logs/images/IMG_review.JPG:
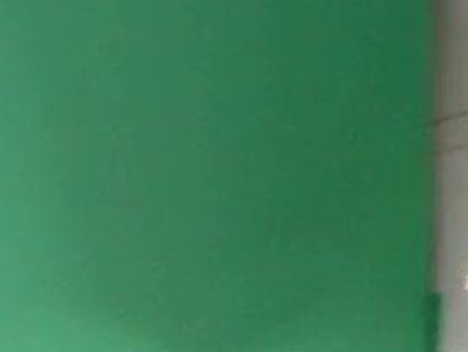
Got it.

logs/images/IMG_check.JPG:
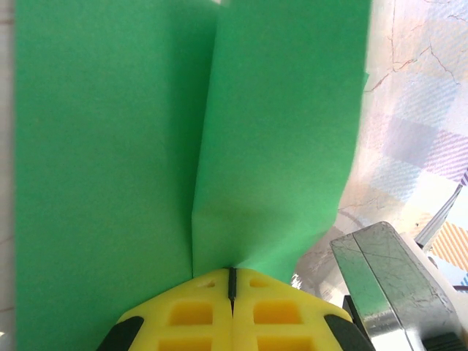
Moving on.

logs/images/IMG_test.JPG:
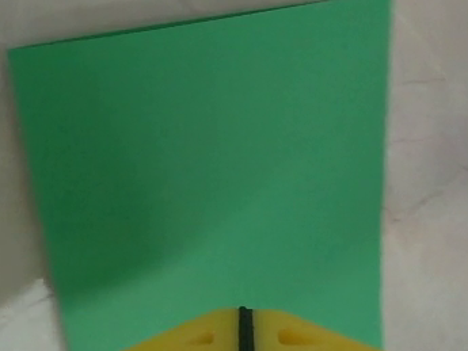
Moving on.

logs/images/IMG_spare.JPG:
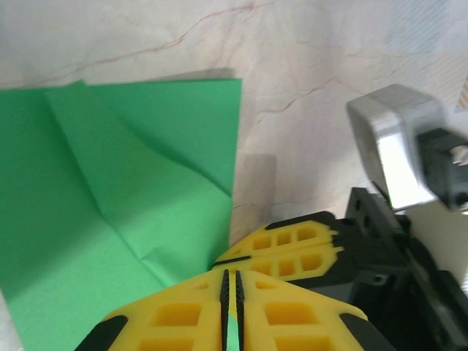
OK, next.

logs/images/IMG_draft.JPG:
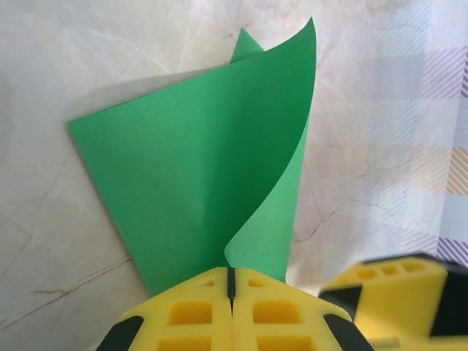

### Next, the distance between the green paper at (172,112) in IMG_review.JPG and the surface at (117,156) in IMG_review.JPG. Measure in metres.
0.015m.

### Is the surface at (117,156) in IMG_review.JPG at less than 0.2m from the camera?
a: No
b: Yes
b

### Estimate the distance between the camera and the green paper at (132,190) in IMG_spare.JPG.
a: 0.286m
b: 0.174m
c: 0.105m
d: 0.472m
c

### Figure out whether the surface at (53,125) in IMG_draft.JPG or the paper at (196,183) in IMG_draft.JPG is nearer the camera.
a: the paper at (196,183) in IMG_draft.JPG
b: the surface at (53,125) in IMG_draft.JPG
b

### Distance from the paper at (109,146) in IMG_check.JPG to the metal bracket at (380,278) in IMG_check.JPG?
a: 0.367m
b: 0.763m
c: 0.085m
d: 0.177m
c

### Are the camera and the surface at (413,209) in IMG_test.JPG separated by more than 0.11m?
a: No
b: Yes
b

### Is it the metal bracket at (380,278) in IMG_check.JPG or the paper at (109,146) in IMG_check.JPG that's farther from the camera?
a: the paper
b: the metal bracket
b

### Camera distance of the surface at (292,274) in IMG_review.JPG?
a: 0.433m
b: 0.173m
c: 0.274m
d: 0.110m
d

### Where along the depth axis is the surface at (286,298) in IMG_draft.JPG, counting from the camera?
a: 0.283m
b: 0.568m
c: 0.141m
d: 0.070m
d

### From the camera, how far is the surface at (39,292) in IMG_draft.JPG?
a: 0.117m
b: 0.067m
b

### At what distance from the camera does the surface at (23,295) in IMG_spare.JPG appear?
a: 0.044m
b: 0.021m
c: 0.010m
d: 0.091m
d

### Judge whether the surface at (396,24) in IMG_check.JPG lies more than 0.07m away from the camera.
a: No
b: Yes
b

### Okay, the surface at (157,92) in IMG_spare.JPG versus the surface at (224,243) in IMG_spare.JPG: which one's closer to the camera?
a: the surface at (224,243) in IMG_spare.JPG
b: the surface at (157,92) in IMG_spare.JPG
b

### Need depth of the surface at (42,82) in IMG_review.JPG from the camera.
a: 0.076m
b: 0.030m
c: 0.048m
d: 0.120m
d

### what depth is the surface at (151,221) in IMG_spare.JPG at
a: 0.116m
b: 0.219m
a

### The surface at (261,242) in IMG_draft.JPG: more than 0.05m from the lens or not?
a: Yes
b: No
a

